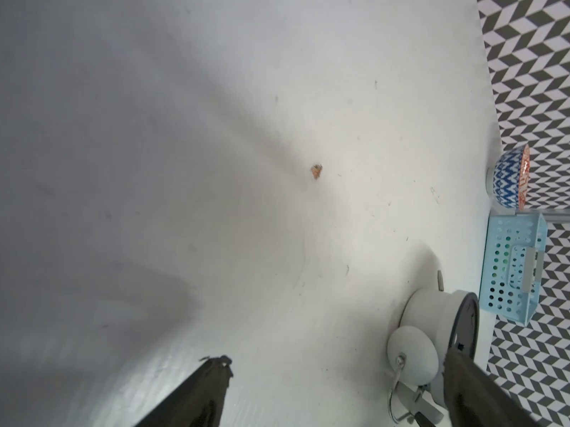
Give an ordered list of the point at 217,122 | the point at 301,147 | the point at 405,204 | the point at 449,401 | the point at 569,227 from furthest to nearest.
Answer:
the point at 569,227 > the point at 405,204 > the point at 301,147 > the point at 217,122 > the point at 449,401

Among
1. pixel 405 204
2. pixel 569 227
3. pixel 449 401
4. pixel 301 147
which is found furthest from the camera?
pixel 569 227

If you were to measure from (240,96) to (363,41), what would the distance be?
12.2 centimetres

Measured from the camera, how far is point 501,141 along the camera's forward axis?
1.732 feet

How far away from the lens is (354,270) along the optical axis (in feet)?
0.63

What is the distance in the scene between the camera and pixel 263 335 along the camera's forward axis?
0.459 feet

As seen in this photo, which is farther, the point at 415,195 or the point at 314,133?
the point at 415,195

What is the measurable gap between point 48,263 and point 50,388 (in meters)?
0.04

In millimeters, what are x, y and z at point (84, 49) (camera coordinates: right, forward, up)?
(-66, 86, 51)

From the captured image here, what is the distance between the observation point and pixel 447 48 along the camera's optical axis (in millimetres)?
279

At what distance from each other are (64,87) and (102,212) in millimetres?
39

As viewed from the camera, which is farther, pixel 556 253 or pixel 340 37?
pixel 556 253

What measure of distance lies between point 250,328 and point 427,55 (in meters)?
0.30

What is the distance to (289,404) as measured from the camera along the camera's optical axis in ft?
0.52

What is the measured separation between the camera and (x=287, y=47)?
0.14 metres

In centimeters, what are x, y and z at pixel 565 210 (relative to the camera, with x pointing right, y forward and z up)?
(81.3, 62.7, 1.0)

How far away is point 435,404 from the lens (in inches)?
8.58

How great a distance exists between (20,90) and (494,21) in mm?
543

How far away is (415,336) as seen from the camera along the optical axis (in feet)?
0.70

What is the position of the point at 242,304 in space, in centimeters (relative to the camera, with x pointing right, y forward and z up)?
(-2.2, 13.0, -4.6)

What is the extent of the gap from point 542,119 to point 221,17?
0.64 metres

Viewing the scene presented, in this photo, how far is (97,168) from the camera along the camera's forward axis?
0.09 meters
